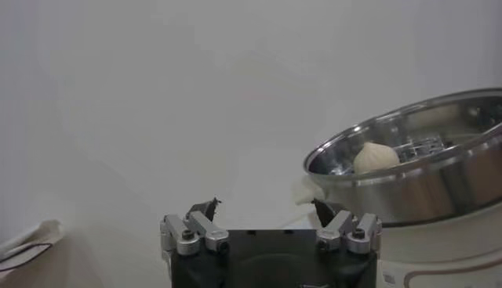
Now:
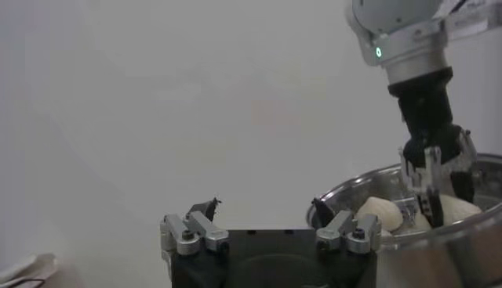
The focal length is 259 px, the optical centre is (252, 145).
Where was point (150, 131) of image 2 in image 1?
[141, 94]
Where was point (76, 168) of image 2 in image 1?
[70, 136]
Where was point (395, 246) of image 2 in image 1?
[391, 177]
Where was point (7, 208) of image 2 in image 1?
[6, 179]
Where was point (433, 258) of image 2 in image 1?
[426, 186]
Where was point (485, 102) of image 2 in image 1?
[485, 48]
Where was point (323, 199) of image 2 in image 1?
[320, 148]
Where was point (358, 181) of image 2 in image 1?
[355, 130]
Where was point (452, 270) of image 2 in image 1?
[445, 195]
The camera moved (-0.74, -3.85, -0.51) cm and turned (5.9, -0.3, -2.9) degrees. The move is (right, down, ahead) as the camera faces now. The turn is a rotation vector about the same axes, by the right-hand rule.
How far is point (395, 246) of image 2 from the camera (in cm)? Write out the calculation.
Match in image 1: (391, 177)
Lens distortion: small
With the camera's turn undone = (391, 177) rotated by (-5.9, 0.3, 2.9) degrees = (393, 212)
Shift in y = 212 - 246 = -34 px
Pixels from centre = 212 - 145 = 67 px
Depth = (focal length * move down - pixels from centre * move ahead) / shift = (259 * (-3.85) - 67 * (-0.51)) / (-34) = (-997.15 - (-34.17)) / (-34) = -962.98 / (-34) = 28.3 cm
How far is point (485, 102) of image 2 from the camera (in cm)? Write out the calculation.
Match in image 1: (485, 48)
Lens distortion: small
With the camera's turn undone = (485, 48) rotated by (-5.9, 0.3, 2.9) degrees = (484, 88)
Shift in y = 88 - 102 = -14 px
Pixels from centre = 88 - 145 = -57 px
Depth = (focal length * move down - pixels from centre * move ahead) / shift = (259 * (-3.85) - (-57) * (-0.51)) / (-14) = (-997.15 - 29.07) / (-14) = -1026.22 / (-14) = 73.3 cm
